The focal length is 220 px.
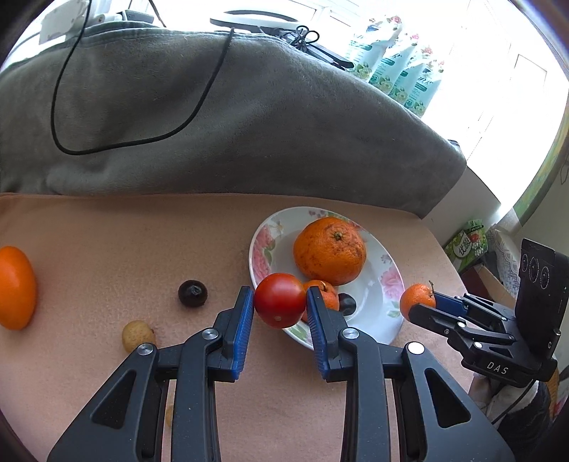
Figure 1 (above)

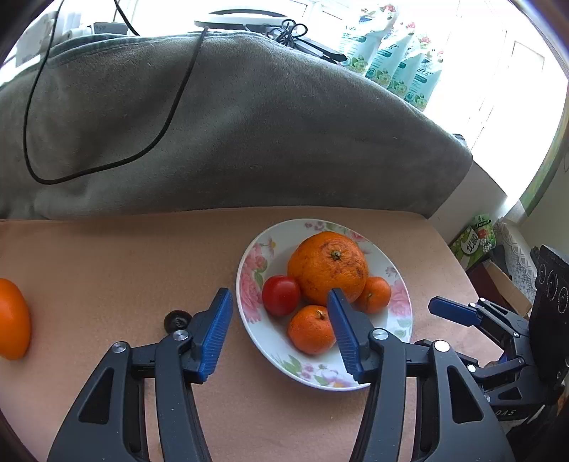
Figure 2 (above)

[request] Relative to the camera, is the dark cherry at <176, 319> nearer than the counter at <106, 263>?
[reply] yes
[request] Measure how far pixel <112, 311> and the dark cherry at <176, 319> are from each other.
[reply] around 2.7 in
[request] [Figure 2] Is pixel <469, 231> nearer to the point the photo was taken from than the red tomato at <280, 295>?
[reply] no
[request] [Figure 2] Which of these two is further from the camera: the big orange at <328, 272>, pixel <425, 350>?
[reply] the big orange at <328, 272>
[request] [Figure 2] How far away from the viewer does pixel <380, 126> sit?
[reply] around 8.1 in
